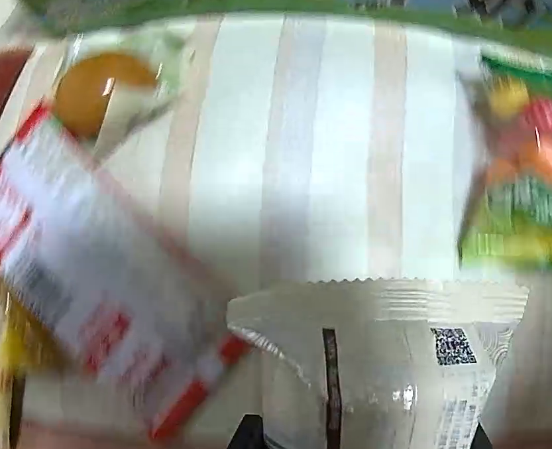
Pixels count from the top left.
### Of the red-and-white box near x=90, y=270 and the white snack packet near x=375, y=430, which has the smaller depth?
the white snack packet

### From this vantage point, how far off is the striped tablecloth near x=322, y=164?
approx. 14.3 centimeters

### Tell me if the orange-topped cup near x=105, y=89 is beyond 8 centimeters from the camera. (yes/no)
yes

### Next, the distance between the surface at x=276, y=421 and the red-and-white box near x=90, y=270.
approx. 8.1 centimeters

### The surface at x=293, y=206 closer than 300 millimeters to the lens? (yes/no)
yes

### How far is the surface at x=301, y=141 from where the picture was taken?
approx. 14.5 centimeters

